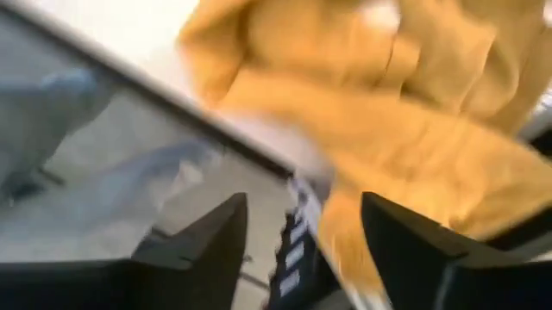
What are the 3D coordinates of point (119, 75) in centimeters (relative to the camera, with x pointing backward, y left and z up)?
(-20.1, 11.7, 5.9)

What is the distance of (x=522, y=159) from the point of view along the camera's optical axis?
16.6 centimetres

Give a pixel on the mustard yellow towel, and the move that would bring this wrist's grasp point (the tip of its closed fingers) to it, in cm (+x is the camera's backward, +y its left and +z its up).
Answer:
[405,129], offset (-5.9, -6.5, 3.4)

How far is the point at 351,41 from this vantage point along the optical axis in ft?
0.511

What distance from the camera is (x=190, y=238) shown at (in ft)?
0.220

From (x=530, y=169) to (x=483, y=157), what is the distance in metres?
0.028

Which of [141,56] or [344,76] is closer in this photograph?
[344,76]

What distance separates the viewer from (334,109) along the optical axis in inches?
6.60

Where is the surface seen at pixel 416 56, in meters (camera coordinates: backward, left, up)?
(-0.156, -0.076, 0.056)

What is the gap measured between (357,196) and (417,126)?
0.192ft

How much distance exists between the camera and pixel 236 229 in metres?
0.086

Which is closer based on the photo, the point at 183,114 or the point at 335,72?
the point at 335,72

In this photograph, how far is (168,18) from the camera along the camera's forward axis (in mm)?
174

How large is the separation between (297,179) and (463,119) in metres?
0.121

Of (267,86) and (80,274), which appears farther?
(267,86)

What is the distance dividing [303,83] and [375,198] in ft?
0.308

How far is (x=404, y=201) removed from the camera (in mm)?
182

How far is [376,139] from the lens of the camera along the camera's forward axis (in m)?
0.172
